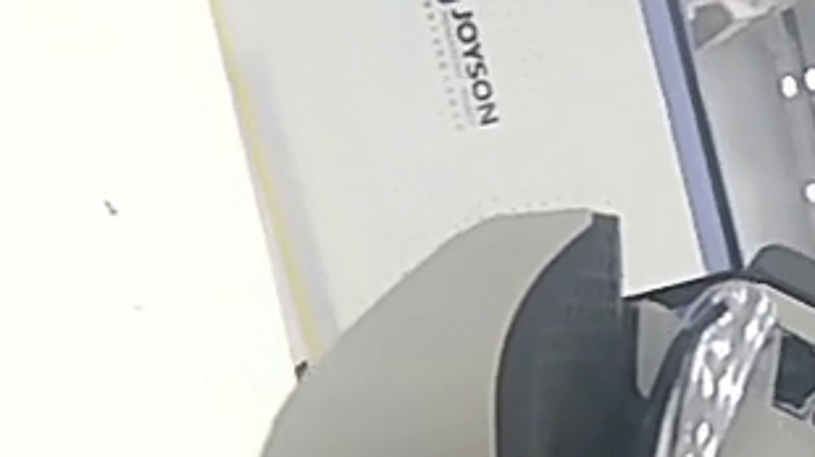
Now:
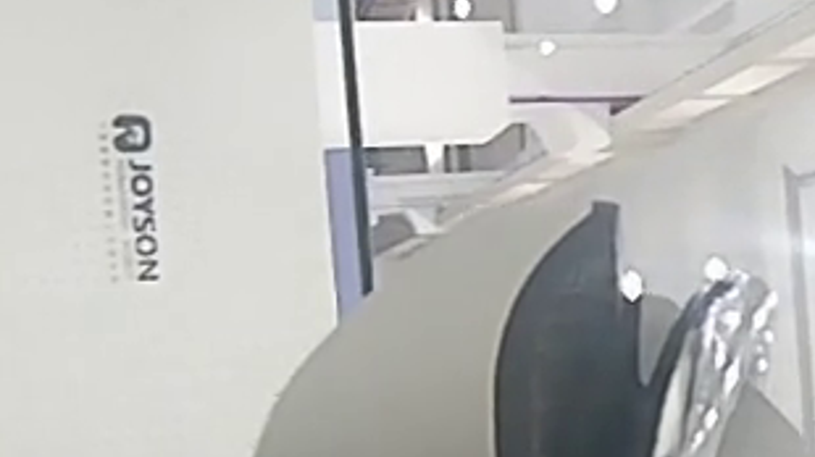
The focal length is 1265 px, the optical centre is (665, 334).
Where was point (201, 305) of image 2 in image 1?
[541, 137]
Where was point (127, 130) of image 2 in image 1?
out of view
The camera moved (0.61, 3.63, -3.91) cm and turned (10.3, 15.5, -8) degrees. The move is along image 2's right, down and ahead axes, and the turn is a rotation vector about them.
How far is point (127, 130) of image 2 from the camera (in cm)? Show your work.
In image 1: out of view, so can't triangulate
Estimated depth: about 303.8 cm
